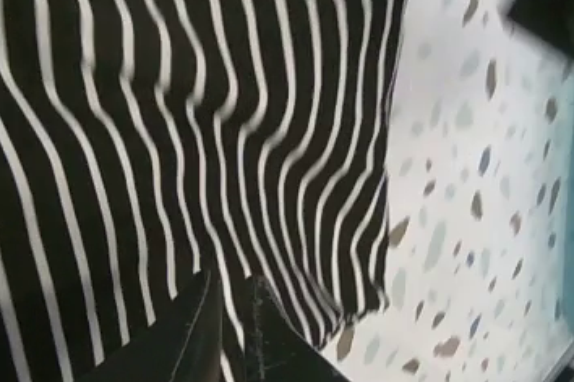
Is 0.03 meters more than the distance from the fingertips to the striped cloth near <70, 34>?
no
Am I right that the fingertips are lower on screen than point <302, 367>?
no
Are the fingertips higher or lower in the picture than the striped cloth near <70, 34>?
lower
